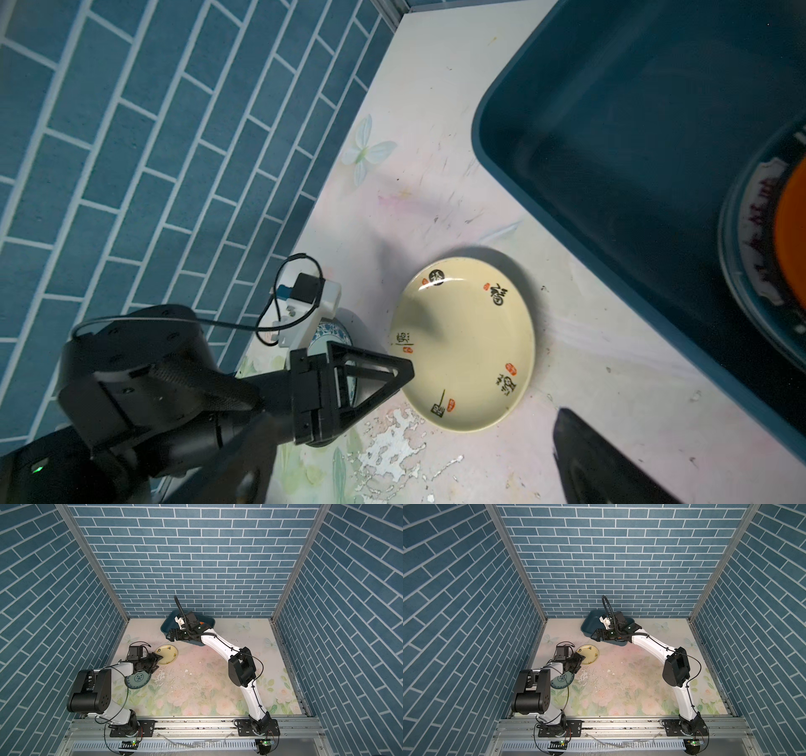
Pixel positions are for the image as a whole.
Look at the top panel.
If you want to line up with the pale yellow plate located at (x=465, y=346), is it a left or a right move? Tell me briefly.
Going by the photo, right.

The plastic bin located at (x=610, y=131) right of the gripper? (Y/N)
Y

Forward distance along the approach axis, fingertips to the plastic bin located at (x=610, y=131) (inches)? Tell me briefly.
8.0 inches or so.

Compute the distance along the gripper's forward axis from the finger tips to the pale yellow plate located at (x=465, y=346). [inches] Tell me briefly.
Approx. 6.1 inches.

End effector frame, image vertical: up or down toward the plastic bin located at (x=610, y=131)? Tell me briefly.
Camera frame says up.

